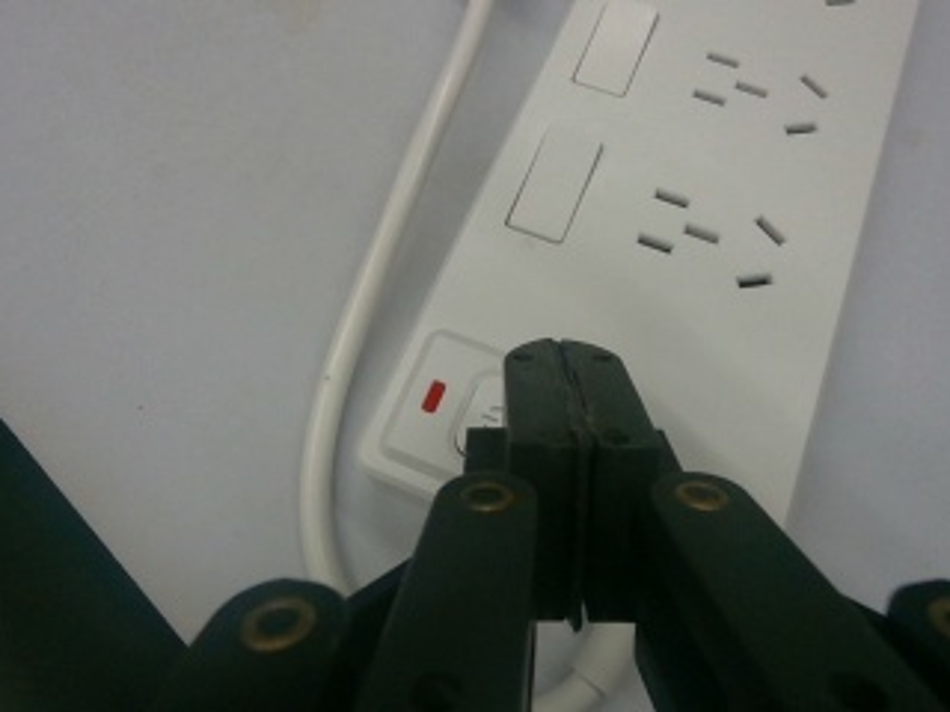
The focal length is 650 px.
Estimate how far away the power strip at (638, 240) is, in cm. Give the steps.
Real size ~ 8.5 cm
Opposite edges: (476, 199), (842, 293)
Size in the image = sqrt((842 - 476)**2 + (293 - 199)**2) = 378 px
Distance from the camera = focal length * real size / size in the image = 650 * 8.5 / 378 = 14.6 cm
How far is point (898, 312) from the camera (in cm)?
16.7
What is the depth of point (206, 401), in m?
0.162
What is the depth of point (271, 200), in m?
0.180
